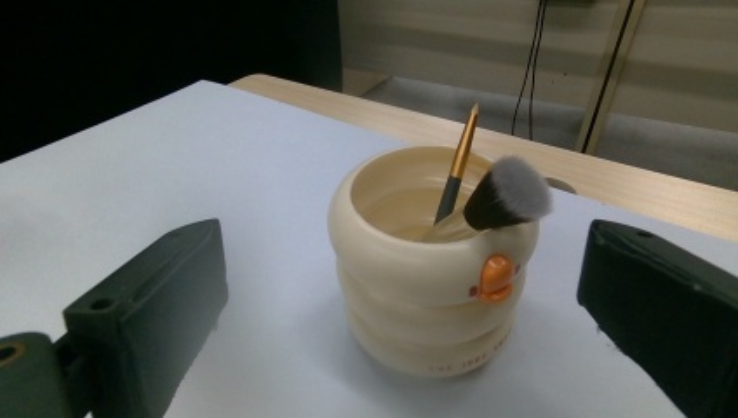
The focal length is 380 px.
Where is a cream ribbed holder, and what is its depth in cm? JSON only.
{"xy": [432, 293], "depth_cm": 15.7}
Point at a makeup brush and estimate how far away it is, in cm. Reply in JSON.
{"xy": [509, 202], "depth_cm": 13.7}
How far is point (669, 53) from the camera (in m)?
1.106
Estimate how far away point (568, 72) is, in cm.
128.2
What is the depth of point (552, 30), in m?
1.231
